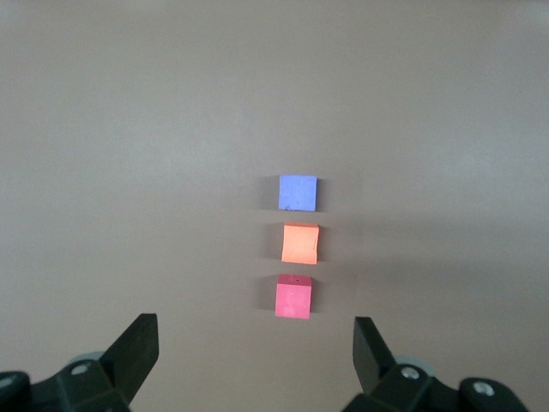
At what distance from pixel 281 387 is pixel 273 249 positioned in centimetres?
27.8

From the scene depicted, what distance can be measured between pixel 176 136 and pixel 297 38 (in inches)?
11.23

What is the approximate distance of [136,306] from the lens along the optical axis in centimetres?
65.9

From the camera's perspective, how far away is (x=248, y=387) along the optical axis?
658mm

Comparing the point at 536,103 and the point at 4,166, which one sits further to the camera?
the point at 4,166

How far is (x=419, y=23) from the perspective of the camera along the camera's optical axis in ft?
1.91

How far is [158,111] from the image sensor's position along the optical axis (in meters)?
0.62

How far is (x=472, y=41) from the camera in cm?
57.9

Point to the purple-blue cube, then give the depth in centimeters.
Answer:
[296, 192], 56.1 centimeters

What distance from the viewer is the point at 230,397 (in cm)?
66.3

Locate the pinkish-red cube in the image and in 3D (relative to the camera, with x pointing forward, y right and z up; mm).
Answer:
(293, 297), at (578, 29, -152)

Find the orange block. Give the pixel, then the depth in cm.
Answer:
(300, 244), 57.1 cm

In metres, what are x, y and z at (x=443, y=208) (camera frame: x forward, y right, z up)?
(0.605, 0.305, 0.003)

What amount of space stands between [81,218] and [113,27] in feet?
1.21

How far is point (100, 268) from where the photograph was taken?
0.66m

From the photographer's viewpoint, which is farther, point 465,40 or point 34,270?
point 34,270

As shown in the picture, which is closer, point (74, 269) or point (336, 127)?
point (336, 127)

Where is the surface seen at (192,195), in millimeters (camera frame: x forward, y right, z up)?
(633, -161, 27)

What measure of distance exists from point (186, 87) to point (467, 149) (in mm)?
525

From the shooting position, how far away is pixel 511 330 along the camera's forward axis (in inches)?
24.20
